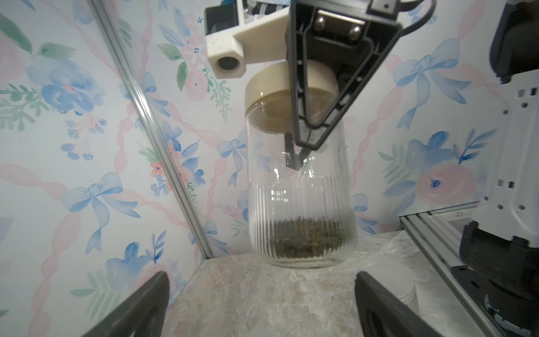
Q: For the beige lid @ (x=268, y=84), give the up-or-down offset from the gripper's boresight in the wrist image. Use a full sentence.
A: In the end effector frame, the vertical misalignment between the approach axis and the beige lid @ (x=268, y=84) is 0.079 metres up.
Q: What left-right shift would put the TCP in line with the beige lid @ (x=268, y=84)? Use a full sentence.
A: Taken left-right from the claw, the beige lid @ (x=268, y=84) is located 0.002 metres right.
